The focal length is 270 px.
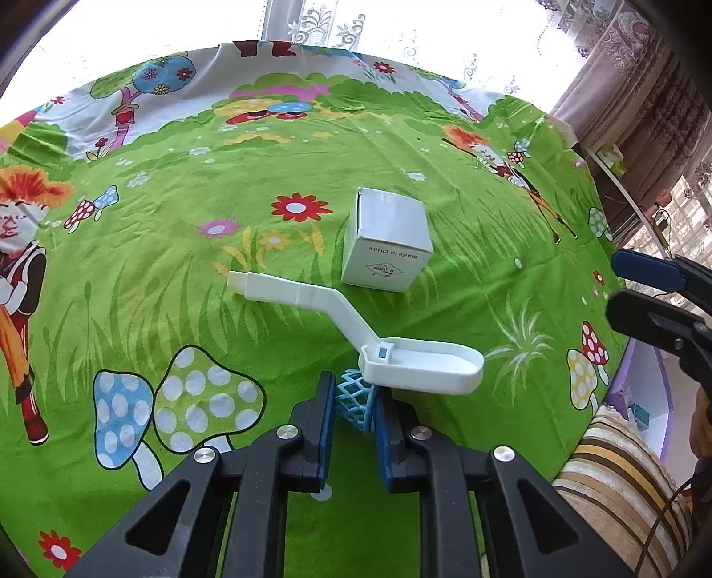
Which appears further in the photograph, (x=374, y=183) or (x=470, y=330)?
(x=374, y=183)

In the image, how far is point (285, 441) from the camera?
0.070 meters

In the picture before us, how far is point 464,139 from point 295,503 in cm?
46.9

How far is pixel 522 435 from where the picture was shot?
139 millimetres

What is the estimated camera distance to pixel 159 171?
0.173 m

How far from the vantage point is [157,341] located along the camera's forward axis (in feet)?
0.378

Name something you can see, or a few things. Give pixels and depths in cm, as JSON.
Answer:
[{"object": "white scoop", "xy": [422, 361], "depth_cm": 8.5}, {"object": "bench", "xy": [178, 275], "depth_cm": 13.5}, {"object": "white box", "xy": [386, 239], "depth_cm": 12.6}]

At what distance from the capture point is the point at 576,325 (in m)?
0.203

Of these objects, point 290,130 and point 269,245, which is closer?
point 269,245

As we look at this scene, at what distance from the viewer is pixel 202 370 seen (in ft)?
0.380

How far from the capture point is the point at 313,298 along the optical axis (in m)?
0.121

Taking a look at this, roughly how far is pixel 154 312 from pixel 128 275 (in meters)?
0.037

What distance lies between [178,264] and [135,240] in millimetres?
46

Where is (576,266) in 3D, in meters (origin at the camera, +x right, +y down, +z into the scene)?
(0.283, -0.052, 0.256)

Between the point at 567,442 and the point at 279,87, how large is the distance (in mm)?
524

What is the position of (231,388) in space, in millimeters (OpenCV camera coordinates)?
(-56, 38, 116)

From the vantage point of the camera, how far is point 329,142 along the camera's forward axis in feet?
0.774

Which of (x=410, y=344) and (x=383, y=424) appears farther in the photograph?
(x=410, y=344)
